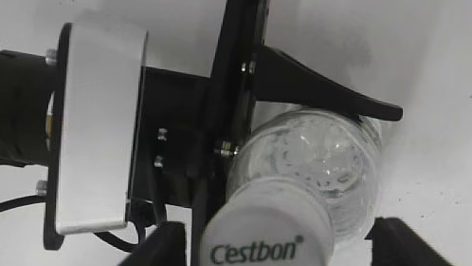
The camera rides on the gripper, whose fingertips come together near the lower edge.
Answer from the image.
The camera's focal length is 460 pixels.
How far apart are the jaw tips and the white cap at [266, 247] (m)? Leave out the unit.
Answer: 0.043
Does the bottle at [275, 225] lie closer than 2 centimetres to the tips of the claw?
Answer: no
